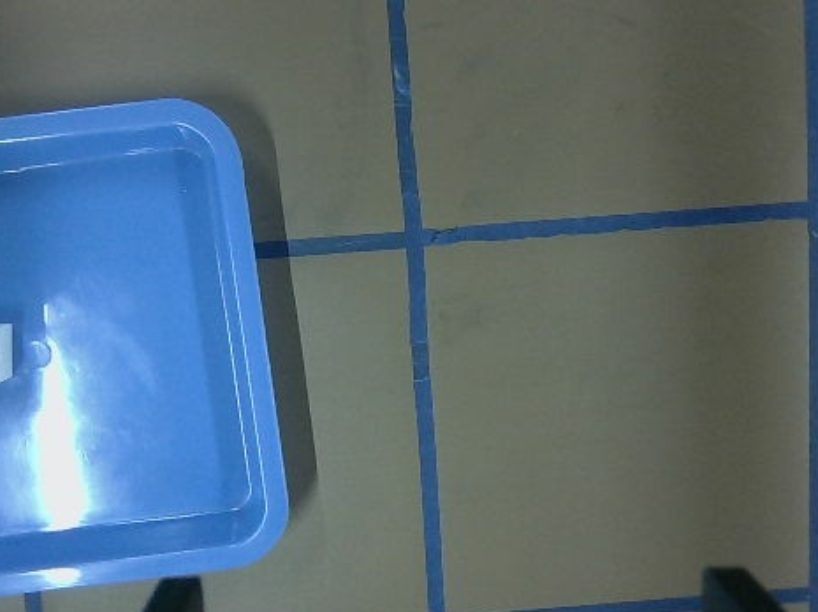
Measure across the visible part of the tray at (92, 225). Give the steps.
Physical span ≈ 26.5 cm
Opposite edges: (4, 119), (57, 586)
Span in pixels = √((57 − 4)² + (586 − 119)²) = 470 px
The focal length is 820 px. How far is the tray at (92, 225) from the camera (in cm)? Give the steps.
Distance from the camera = focal length × physical span ÷ span in pixels = 820 × 26.5 ÷ 470 = 46.2 cm
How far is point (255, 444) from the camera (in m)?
0.47
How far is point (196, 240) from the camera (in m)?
0.48
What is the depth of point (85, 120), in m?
0.44
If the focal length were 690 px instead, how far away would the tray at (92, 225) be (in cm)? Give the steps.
Distance from the camera = focal length × physical span ÷ span in pixels = 690 × 26.5 ÷ 470 = 38.9 cm
